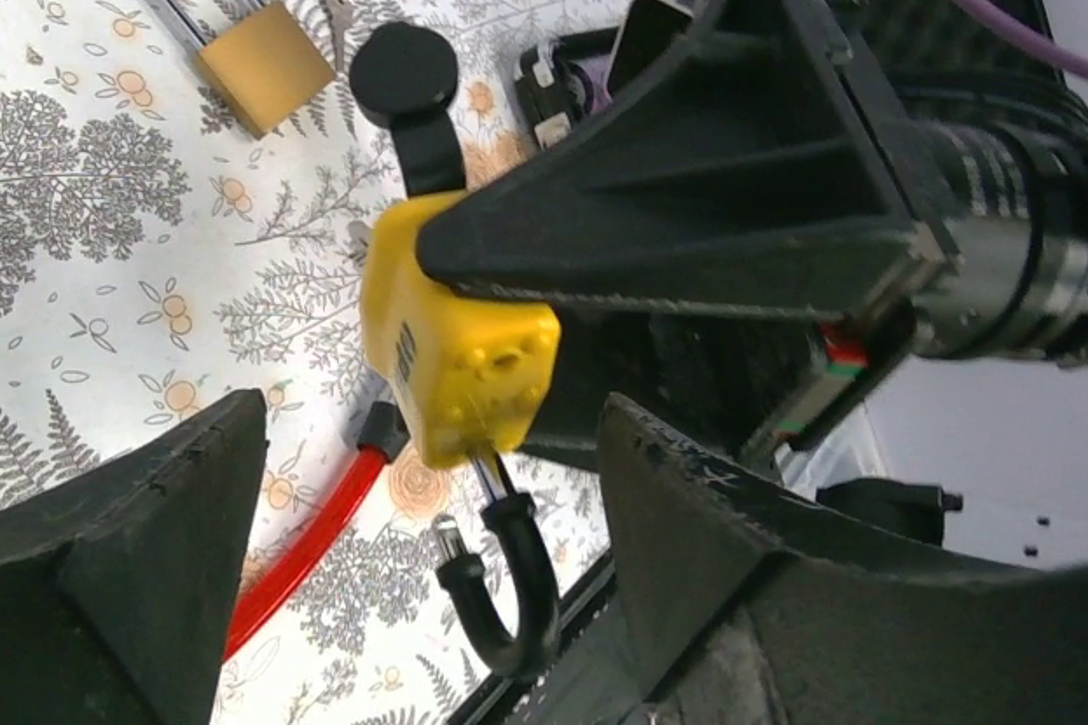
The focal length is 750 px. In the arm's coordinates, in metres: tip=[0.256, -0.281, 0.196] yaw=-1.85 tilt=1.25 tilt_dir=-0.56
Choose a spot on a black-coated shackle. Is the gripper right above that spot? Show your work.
Black-coated shackle: pixel (537, 582)
Spot straight below the gripper: (425, 408)
Offset right in the image: about 0.012 m
Offset up in the image: about -0.033 m
Image right, in the arm's axes = (cos(yaw), sin(yaw)) = (cos(-1.85), sin(-1.85)) = (-0.276, -0.961)
Image up, in the arm's axes = (-sin(yaw), cos(yaw)) = (0.961, -0.276)
Move = offset right * image right + offset up * image up = 0.012 * (-0.276, -0.961) + (-0.033) * (0.961, -0.276) = (-0.035, -0.002) m
Goal = tip + move = (0.256, -0.281) + (-0.035, -0.002) = (0.221, -0.283) m
Length of the move = sqrt((-0.035)^2 + (-0.002)^2) = 0.035 m
Lined up (within 0.02 m)? 0.035 >= 0.02, so no
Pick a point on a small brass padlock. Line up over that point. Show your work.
Small brass padlock: pixel (259, 62)
Spot straight below the gripper: (425, 408)
Offset right in the image: about 0.033 m, ignoring height (the point only appears left of the landing spot because of the viewpoint)
Offset up in the image: about 0.178 m
Image right, in the arm's axes = (cos(yaw), sin(yaw)) = (cos(-1.85), sin(-1.85)) = (-0.276, -0.961)
Image up, in the arm's axes = (-sin(yaw), cos(yaw)) = (0.961, -0.276)
Move = offset right * image right + offset up * image up = 0.033 * (-0.276, -0.961) + 0.178 * (0.961, -0.276) = (0.162, -0.081) m
Goal = tip + move = (0.256, -0.281) + (0.162, -0.081) = (0.418, -0.362) m
Length of the move = sqrt(0.162^2 + (-0.081)^2) = 0.181 m
Lined up before moving (within 0.02 m)? 0.181 >= 0.02, so no
